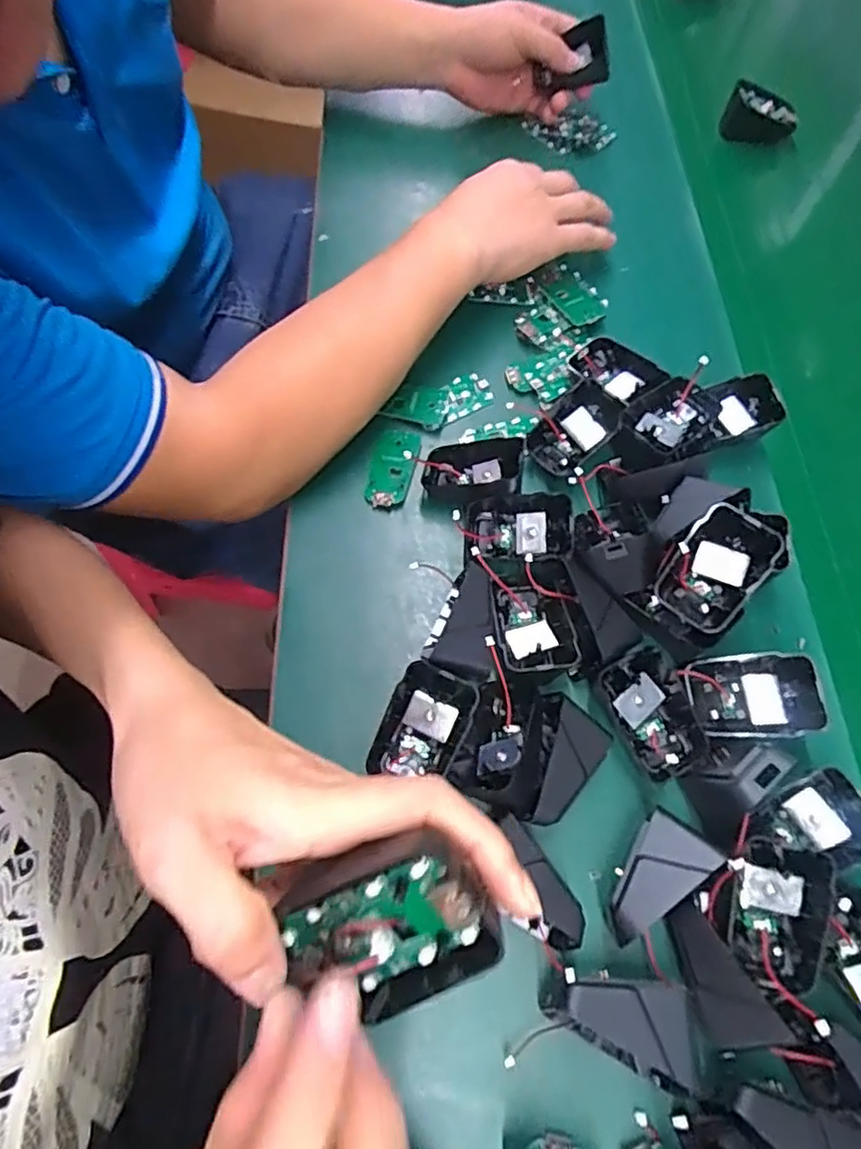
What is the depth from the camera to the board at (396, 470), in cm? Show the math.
Opposite edges: (402, 428), (378, 510)
True size across the line of sight ~ 6.1 cm
Apparent size = sqrt((402 - 378)**2 + (510 - 428)**2) = 85 px
Focal length ~ 640 px
Depth = focal length * true size / apparent size = 640 * 6.1 / 85 = 45.9 cm
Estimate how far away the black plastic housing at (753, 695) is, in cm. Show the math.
Opposite edges: (686, 700), (821, 693)
True size across the line of sight ~ 7.9 cm
Apparent size = sqrt((821 - 686)**2 + (700 - 693)**2) = 135 px
Depth = focal length * true size / apparent size = 640 * 7.9 / 135 = 37.5 cm
